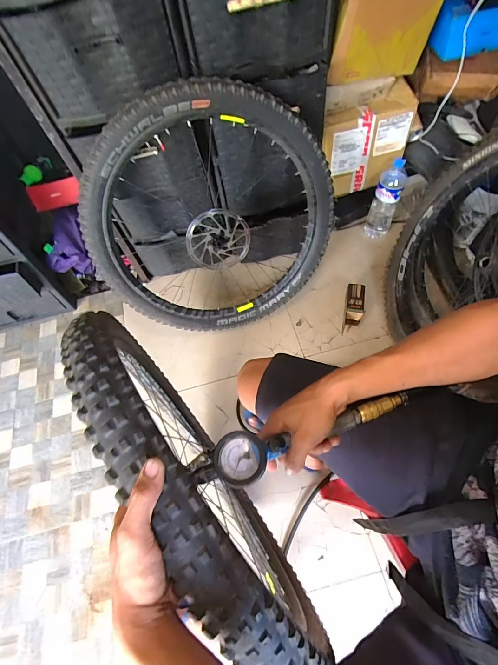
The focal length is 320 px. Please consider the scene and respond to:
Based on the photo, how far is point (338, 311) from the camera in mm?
1185

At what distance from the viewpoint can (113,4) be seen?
609 millimetres

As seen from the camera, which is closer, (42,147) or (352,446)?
(352,446)

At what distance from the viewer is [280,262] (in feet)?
4.129

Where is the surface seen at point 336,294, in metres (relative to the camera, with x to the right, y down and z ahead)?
(0.325, -0.141, 1.203)

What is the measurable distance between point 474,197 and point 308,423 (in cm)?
107.0

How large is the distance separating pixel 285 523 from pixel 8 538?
78.3 centimetres

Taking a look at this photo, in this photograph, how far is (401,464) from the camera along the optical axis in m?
0.432

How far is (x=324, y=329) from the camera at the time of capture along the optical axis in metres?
1.143

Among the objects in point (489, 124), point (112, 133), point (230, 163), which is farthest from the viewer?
point (489, 124)

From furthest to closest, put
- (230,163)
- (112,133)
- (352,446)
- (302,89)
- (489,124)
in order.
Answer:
(489,124)
(230,163)
(302,89)
(112,133)
(352,446)

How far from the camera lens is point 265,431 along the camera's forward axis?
1.390ft

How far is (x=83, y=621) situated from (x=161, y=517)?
0.840 meters

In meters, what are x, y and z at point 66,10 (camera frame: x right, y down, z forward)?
(-0.337, -0.594, 0.598)

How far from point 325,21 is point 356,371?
0.837 meters

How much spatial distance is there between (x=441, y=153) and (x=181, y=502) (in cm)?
126.7

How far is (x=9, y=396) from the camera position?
1.114m

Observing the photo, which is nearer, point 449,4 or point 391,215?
point 449,4

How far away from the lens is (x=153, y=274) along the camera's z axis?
1.260 meters

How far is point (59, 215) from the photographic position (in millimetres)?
1155

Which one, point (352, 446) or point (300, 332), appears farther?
point (300, 332)

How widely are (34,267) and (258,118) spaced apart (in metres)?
0.832

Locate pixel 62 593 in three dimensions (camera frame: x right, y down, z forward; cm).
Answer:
(-49.0, 68.2, 84.8)
